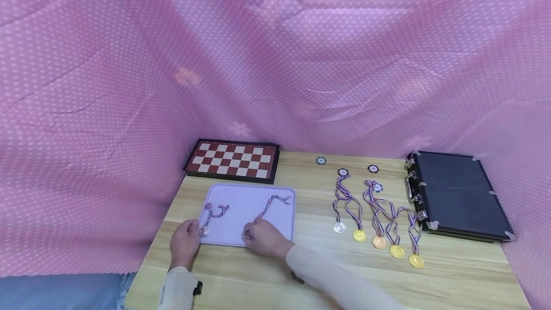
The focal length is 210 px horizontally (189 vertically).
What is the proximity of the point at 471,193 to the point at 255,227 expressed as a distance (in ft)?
2.233

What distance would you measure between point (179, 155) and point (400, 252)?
0.793m

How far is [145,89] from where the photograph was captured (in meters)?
0.569

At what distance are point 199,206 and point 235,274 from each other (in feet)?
0.855

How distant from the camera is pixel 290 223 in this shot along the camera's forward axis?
2.114ft

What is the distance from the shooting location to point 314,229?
629mm

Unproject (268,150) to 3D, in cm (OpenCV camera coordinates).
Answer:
(-4.2, -2.0, 78.2)

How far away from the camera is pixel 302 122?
25.77 inches

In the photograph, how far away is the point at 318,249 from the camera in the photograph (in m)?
0.591

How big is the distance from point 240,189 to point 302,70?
0.459m

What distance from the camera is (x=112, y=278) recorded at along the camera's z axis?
23.32 inches

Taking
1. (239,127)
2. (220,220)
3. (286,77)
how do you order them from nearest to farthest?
1. (286,77)
2. (220,220)
3. (239,127)

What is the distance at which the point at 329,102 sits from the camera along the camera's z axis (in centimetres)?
55.8

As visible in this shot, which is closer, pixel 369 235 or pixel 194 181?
pixel 369 235

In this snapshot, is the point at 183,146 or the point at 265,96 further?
the point at 183,146

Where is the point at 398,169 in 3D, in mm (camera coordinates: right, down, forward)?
(437, 58, 759)

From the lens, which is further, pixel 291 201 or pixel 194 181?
pixel 194 181

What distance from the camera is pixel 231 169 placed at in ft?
2.423

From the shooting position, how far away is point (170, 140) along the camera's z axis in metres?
0.697

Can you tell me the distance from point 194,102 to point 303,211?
520 mm

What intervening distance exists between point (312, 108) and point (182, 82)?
1.237 ft

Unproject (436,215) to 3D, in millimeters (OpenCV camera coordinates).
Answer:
(443, 188, 582)

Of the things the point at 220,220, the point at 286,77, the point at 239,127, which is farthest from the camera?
the point at 239,127
